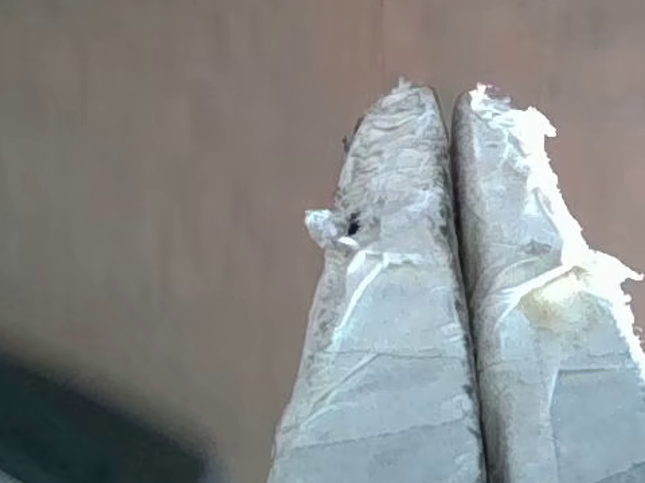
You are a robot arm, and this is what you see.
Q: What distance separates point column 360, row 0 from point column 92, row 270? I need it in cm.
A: 25.1 centimetres
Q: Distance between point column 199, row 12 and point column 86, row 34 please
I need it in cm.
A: 7.3 centimetres
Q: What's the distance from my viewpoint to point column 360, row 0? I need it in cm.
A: 53.5 centimetres
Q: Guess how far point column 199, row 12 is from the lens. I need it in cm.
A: 54.3 centimetres
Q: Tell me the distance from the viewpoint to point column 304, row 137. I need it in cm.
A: 56.0 centimetres
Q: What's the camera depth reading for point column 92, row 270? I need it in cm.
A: 59.2 centimetres
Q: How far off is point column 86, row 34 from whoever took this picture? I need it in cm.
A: 55.0 centimetres
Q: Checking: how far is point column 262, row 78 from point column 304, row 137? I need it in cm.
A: 4.6 centimetres
